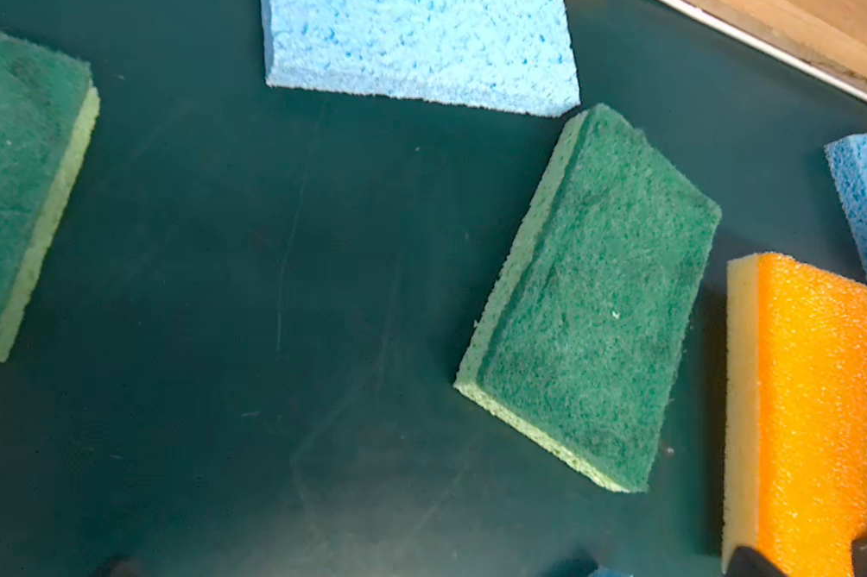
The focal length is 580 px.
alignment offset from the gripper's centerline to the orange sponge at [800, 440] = right by 135 mm, then down by 75 mm
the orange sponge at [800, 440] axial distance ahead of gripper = 93 mm
